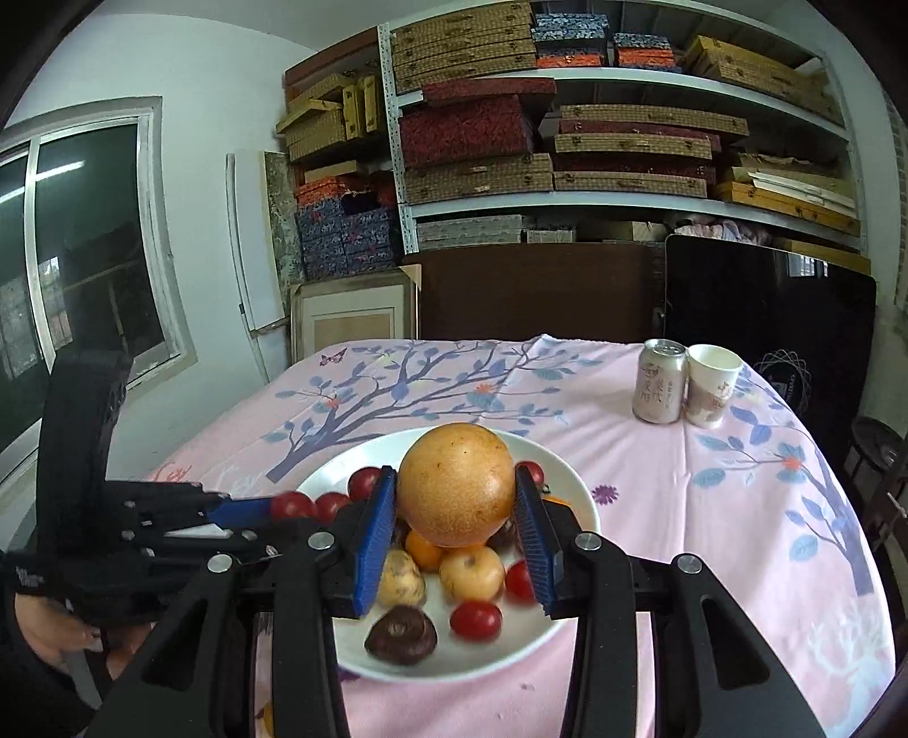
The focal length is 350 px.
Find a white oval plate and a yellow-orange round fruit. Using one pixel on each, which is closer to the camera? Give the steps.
White oval plate: at (458, 659), depth ~ 16.4 cm
Yellow-orange round fruit: at (455, 477), depth ~ 10.4 cm
Comparison: 10.4 < 16.4
Closer to the camera: yellow-orange round fruit
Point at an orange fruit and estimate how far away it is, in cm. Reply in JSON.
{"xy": [427, 554], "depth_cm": 22.3}
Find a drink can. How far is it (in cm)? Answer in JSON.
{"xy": [660, 365], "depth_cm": 34.7}
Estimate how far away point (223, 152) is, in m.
0.997
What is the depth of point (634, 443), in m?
0.352
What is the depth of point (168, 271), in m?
0.958
